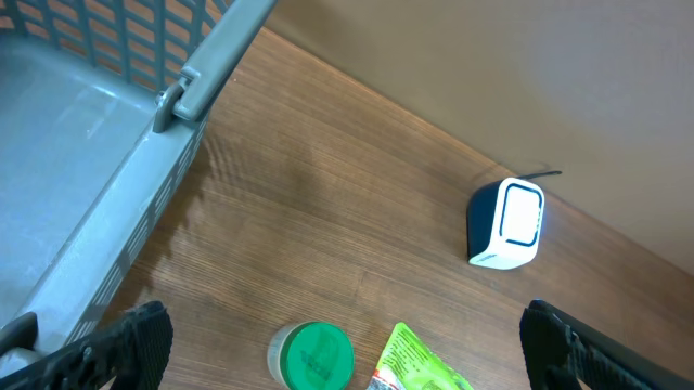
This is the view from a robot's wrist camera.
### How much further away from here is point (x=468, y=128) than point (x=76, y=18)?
0.245 m

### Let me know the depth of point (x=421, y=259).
0.496 m

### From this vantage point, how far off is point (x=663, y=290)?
0.696 m

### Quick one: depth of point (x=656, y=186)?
0.563 m

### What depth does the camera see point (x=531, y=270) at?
0.573 m

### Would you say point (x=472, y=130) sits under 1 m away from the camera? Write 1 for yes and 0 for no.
1

